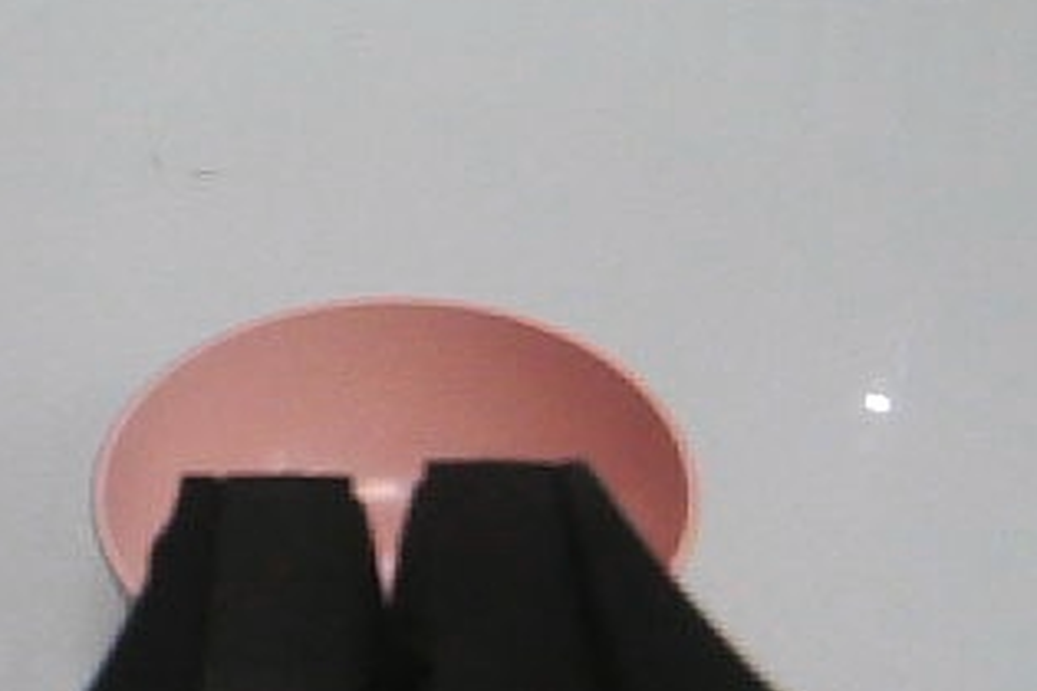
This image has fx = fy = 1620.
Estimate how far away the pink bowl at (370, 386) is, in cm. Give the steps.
Actual size ≈ 13.6 cm
Opposite edges: (103, 452), (672, 424)
Size in pixels = √((672 - 103)² + (452 - 424)²) = 570 px
Depth = focal length · actual size / size in pixels = 1620 · 13.6 / 570 = 38.7 cm
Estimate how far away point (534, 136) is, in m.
0.628
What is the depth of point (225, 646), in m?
0.097
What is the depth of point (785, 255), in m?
0.553
